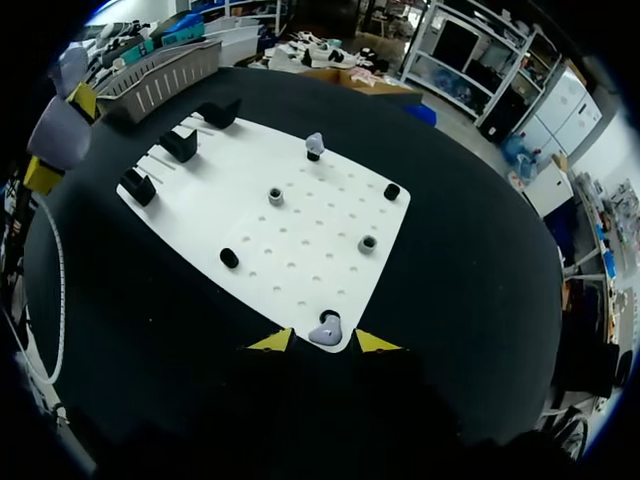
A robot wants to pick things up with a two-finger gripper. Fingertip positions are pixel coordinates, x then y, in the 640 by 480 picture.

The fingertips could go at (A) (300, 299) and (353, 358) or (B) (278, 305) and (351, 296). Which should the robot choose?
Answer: A

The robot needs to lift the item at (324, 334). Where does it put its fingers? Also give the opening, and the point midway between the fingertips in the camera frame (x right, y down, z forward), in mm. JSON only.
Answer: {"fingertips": [[304, 311], [343, 353]], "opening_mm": 37, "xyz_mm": [0, 52, 126]}

